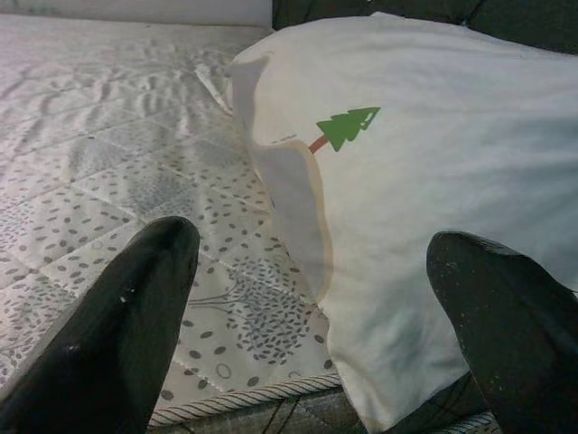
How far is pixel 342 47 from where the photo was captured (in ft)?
1.142

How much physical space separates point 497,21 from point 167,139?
45.7cm

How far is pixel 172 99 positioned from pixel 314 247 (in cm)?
51.3

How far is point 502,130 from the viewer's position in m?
0.229

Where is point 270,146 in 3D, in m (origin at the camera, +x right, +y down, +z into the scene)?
(-0.021, -0.065, 0.345)

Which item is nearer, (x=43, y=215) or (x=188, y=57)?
(x=43, y=215)

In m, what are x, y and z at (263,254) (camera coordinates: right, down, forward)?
(-0.027, 0.035, 0.341)

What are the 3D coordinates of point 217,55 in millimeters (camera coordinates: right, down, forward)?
(-193, -410, 932)

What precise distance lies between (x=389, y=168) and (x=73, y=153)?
1.326ft

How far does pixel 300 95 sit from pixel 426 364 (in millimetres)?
240

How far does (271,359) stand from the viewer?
252 mm

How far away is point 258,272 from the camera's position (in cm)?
32.1

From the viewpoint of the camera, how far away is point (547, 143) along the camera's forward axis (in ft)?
0.731

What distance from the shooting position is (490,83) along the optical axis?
26.4 cm

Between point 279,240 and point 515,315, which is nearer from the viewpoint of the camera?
point 515,315

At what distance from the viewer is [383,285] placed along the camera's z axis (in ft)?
0.690

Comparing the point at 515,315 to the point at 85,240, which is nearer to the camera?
the point at 515,315

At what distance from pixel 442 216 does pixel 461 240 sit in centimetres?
12.5

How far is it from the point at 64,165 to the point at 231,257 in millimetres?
253

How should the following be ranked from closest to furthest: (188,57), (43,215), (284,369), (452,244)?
(452,244) < (284,369) < (43,215) < (188,57)

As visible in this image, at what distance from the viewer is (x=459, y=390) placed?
0.264 m

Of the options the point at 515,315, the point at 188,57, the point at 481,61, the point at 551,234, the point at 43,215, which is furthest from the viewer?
the point at 188,57

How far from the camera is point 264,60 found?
17.39 inches
